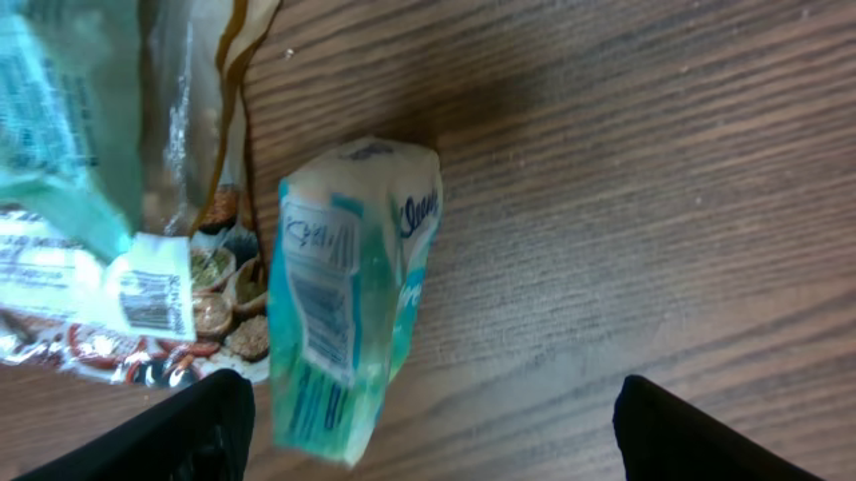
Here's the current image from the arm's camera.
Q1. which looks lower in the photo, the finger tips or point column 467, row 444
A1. Point column 467, row 444

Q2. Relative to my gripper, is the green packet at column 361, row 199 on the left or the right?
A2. Left

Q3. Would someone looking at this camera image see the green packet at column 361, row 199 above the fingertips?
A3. Yes

